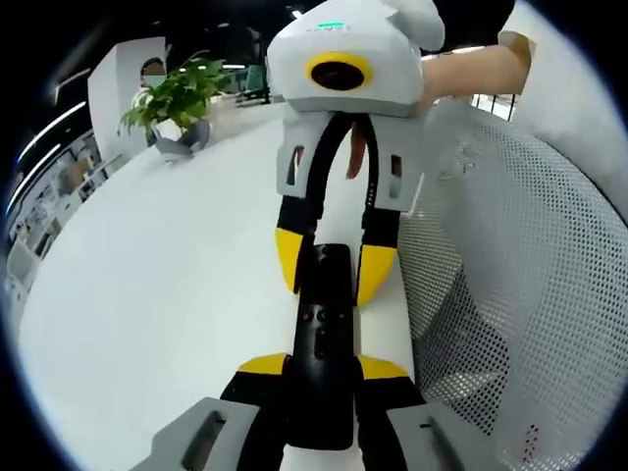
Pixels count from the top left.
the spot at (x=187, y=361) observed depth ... 118mm
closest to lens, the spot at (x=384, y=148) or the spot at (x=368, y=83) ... the spot at (x=368, y=83)
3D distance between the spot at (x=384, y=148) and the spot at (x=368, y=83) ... 45mm
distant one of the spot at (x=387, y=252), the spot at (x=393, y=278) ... the spot at (x=393, y=278)
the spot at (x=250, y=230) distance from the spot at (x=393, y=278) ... 156mm
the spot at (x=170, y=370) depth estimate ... 109mm
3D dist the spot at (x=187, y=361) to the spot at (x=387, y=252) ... 168mm
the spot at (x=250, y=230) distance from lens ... 217mm
